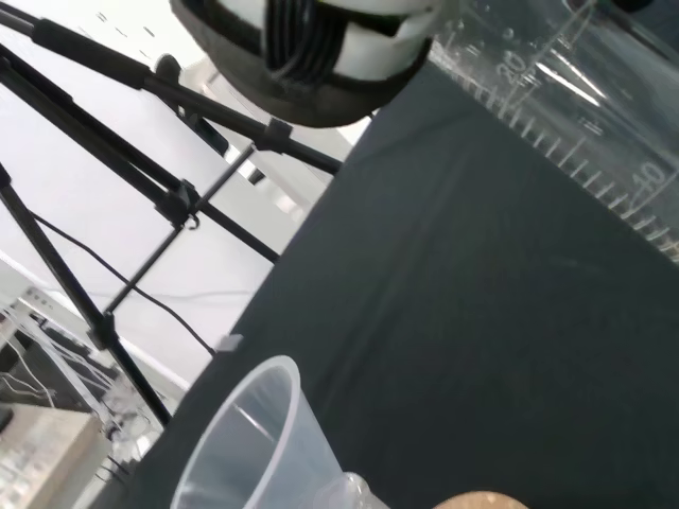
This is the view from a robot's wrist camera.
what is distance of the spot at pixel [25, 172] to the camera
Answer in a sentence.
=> The spot at pixel [25, 172] has a depth from the camera of 2.12 m.
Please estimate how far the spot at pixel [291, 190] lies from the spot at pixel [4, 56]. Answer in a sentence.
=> The actual distance between the spot at pixel [291, 190] and the spot at pixel [4, 56] is close to 2.37 m.
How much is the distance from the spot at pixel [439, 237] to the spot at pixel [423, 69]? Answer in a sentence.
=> The estimated distance from the spot at pixel [423, 69] to the spot at pixel [439, 237] is 0.38 m.
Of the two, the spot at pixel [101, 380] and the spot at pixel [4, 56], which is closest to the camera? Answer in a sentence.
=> Of the spot at pixel [101, 380] and the spot at pixel [4, 56], nearest the camera position is the spot at pixel [4, 56].
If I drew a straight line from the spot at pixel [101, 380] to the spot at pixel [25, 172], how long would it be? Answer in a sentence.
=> The Euclidean distance from the spot at pixel [101, 380] to the spot at pixel [25, 172] measures 1.32 m.
